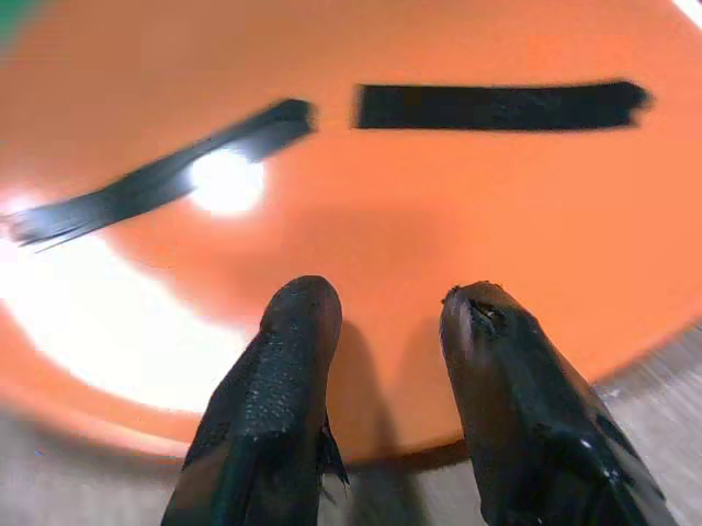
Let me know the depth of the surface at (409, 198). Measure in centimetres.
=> It's 12.8 cm away.
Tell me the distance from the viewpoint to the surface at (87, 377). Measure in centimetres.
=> Depth: 11.2 cm.
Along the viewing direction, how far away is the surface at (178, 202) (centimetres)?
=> Somewhere near 13.8 cm.
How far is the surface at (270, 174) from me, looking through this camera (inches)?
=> About 5.5 in.
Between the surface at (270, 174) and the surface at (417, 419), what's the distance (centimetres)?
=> Around 8.4 cm.
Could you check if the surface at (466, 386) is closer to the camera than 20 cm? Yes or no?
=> Yes
